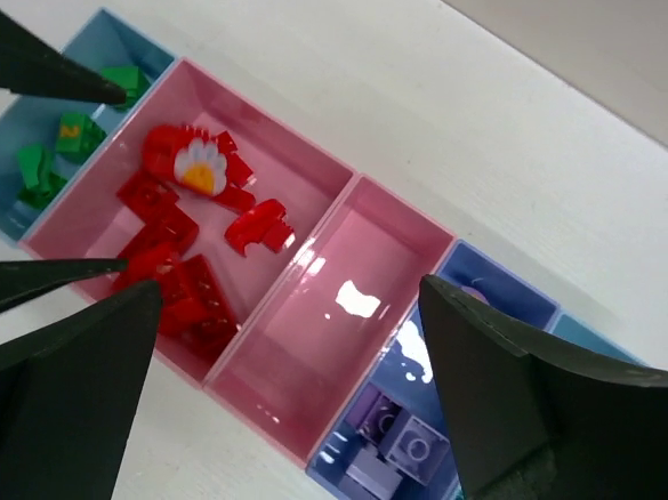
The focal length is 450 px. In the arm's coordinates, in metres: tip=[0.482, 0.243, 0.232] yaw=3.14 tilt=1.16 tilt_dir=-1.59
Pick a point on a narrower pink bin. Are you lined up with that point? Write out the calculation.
Narrower pink bin: at (311, 343)
Where the gripper would land if lowered straight down: (294, 328)
Gap right in the picture ≈ 0.013 m
Gap up in the picture ≈ -0.010 m
Picture right, in the arm's axes = (cos(yaw), sin(yaw)) = (cos(3.14), sin(3.14)) = (-1.000, 0.002)
Picture up, in the arm's axes = (-sin(yaw), cos(yaw)) = (-0.002, -1.000)
Move = gap right × picture right + gap up × picture up = 0.013 × (-1.000, 0.002) + (-0.010) × (-0.002, -1.000) = (-0.013, 0.010) m
New position = tip + move = (0.482, 0.243) + (-0.013, 0.010) = (0.469, 0.253) m
Length of the move = √((-0.013)² + 0.010²) = 0.016 m
Lined up (within 0.02 m)? 0.016 < 0.02, so yes
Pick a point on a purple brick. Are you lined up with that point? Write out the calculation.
Purple brick: at (412, 445)
Where the gripper would land if lowered straight down: (294, 328)
Gap right in the picture ≈ 0.074 m
Gap up in the picture ≈ -0.075 m
Picture right, in the arm's axes = (cos(yaw), sin(yaw)) = (cos(3.14), sin(3.14)) = (-1.000, 0.002)
Picture up, in the arm's axes = (-sin(yaw), cos(yaw)) = (-0.002, -1.000)
Move = gap right × picture right + gap up × picture up = 0.074 × (-1.000, 0.002) + (-0.075) × (-0.002, -1.000) = (-0.074, 0.075) m
New position = tip + move = (0.482, 0.243) + (-0.074, 0.075) = (0.408, 0.318) m
Length of the move = √((-0.074)² + 0.075²) = 0.105 m
Lined up (within 0.02 m)? 0.105 ≥ 0.02, so no
